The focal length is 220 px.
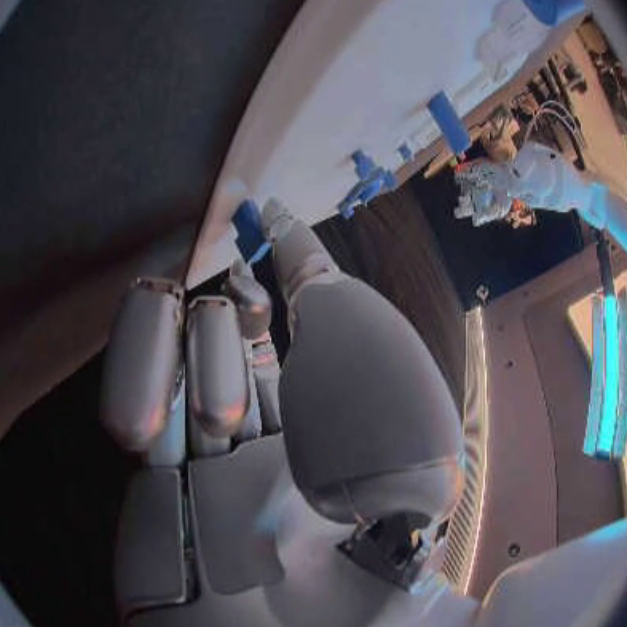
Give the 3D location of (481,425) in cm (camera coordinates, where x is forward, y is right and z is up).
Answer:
(146.2, 146.5, -77.6)

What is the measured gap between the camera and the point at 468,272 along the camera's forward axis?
247.1 cm

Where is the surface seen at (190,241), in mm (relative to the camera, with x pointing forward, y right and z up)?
(115, -75, 35)

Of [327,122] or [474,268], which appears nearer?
[327,122]

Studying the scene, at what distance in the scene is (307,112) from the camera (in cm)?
5.9

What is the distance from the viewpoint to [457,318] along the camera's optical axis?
219.4 cm

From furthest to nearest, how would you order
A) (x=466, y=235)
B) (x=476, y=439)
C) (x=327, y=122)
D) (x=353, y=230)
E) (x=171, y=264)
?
(x=466, y=235)
(x=476, y=439)
(x=353, y=230)
(x=171, y=264)
(x=327, y=122)

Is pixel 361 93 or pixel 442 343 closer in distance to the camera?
pixel 361 93

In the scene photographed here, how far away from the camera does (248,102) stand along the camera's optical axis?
0.060 m

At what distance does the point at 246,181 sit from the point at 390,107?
0.261ft

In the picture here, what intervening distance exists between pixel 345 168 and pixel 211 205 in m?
0.098

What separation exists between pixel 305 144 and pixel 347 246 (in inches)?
35.44

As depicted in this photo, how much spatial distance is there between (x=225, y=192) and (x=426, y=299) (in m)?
1.733

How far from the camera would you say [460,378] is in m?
1.784

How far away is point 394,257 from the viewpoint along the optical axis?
130.3 cm

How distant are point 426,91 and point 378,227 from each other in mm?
1257

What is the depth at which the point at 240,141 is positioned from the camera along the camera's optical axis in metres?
0.071

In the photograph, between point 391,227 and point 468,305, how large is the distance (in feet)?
6.848

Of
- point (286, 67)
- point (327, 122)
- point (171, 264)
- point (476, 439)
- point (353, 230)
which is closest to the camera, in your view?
point (286, 67)

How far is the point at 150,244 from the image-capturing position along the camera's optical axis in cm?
8.7

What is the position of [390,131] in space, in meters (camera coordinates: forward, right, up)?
(0.124, 0.055, 0.101)

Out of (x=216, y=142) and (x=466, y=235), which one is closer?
(x=216, y=142)

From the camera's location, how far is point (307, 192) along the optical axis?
144 mm
